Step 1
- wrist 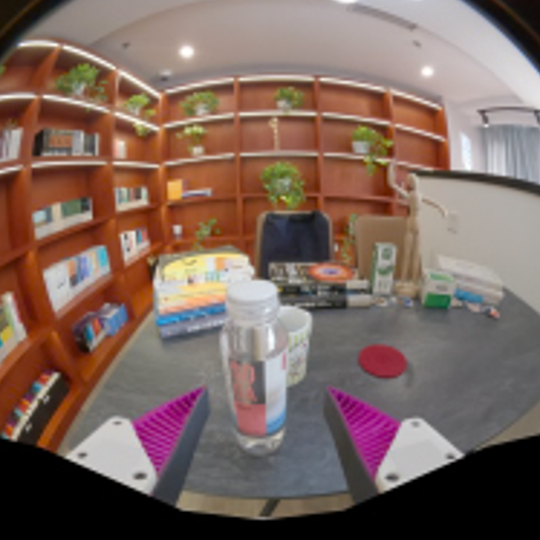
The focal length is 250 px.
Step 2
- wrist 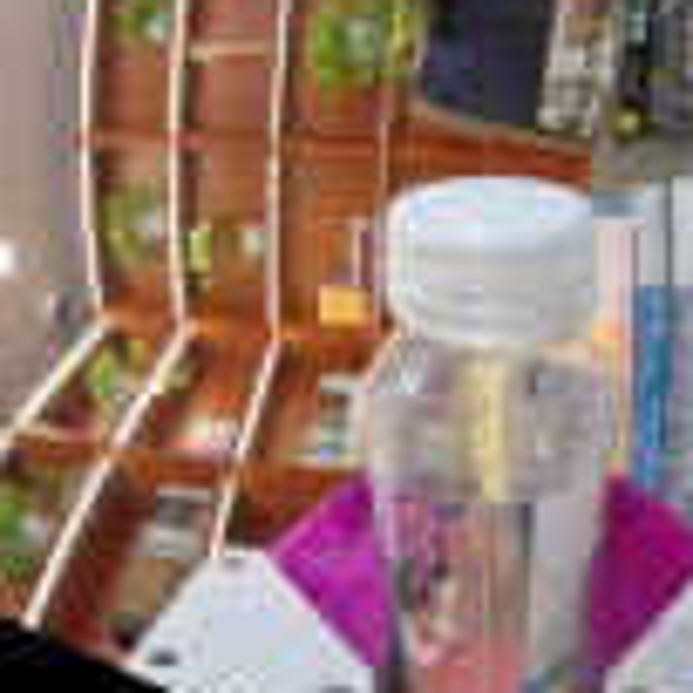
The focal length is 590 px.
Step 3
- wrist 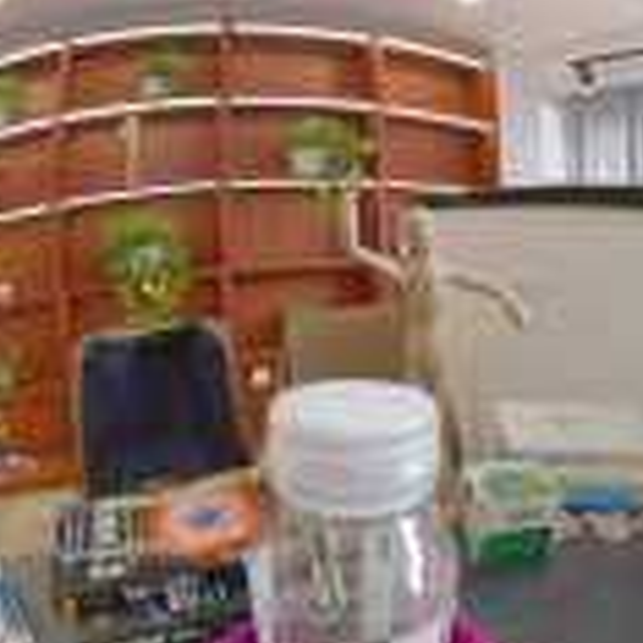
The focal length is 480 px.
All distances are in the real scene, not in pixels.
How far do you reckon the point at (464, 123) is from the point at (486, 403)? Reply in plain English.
The point at (464, 123) and the point at (486, 403) are 1948 millimeters apart.

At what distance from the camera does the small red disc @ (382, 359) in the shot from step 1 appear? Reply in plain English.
In camera coordinates, the small red disc @ (382, 359) in the shot from step 1 has a depth of 378 millimeters.

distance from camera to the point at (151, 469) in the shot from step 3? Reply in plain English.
The camera sees the point at (151, 469) in the shot from step 3 at a depth of 875 millimeters.

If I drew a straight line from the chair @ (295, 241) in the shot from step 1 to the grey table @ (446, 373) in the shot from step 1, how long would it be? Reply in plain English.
The grey table @ (446, 373) in the shot from step 1 lies at a distance from the chair @ (295, 241) in the shot from step 1 of about 930 millimeters.

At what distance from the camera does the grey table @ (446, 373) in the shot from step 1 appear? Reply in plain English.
From the lens, the grey table @ (446, 373) in the shot from step 1 is about 317 millimeters away.

